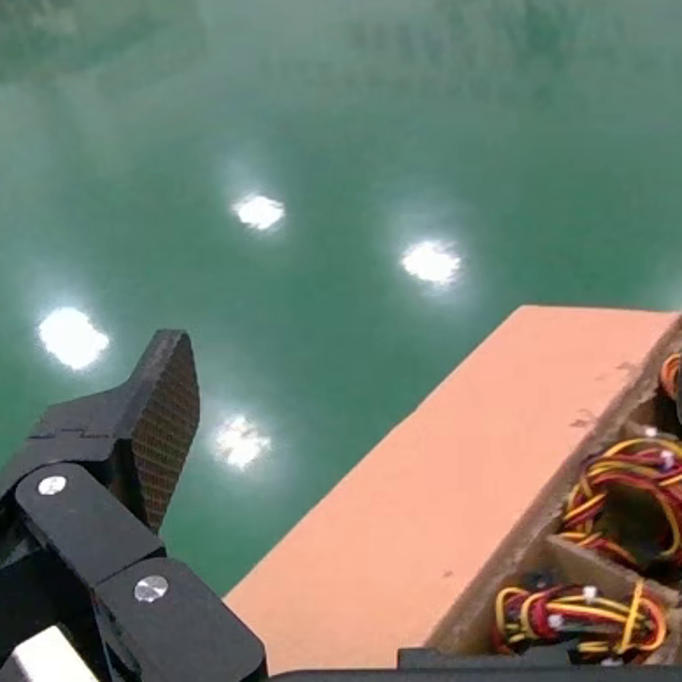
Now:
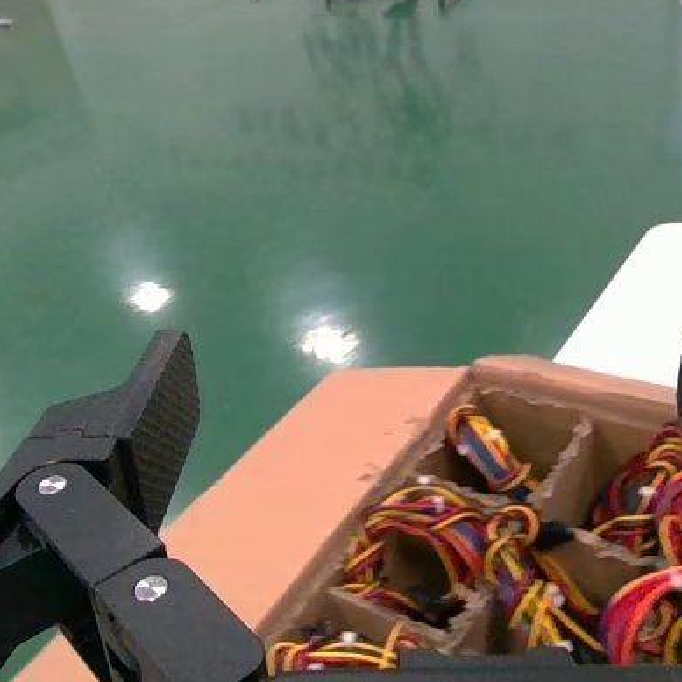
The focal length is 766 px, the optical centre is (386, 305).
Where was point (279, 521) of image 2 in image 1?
[487, 462]
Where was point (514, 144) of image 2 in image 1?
[649, 69]
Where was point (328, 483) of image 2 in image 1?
[536, 426]
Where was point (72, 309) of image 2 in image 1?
[197, 224]
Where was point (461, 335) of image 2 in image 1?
[590, 268]
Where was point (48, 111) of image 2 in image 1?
[170, 25]
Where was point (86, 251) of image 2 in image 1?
[209, 167]
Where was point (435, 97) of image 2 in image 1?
[564, 16]
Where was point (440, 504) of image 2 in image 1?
[669, 459]
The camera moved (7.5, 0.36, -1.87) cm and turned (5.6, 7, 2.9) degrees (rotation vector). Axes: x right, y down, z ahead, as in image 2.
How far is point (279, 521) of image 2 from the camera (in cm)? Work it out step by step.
Same point in image 1: (487, 462)
Lens distortion: small
Without the rotation = (487, 462) rotated by (-5.6, -7, -2.9) degrees = (404, 537)
Parallax in x = 404 - 279 = 125 px
Pixels from centre = 404 - 386 = 18 px
Depth = (focal length × move right - pixels from centre × move ahead) / parallax = (766 × 7.5 - 18 × (-1.87)) / 125 = (5745 - (-33.66)) / 125 = 5778.66 / 125 = 46.2 cm
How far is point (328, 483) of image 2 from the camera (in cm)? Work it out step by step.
Same point in image 1: (536, 426)
Lens distortion: small
Without the rotation = (536, 426) rotated by (-5.6, -7, -2.9) degrees = (450, 496)
Parallax in x = 450 - 328 = 122 px
Pixels from centre = 450 - 386 = 64 px
Depth = (focal length × move right - pixels from centre × move ahead) / parallax = (766 × 7.5 - 64 × (-1.87)) / 122 = (5745 - (-119.68)) / 122 = 5864.68 / 122 = 48.1 cm
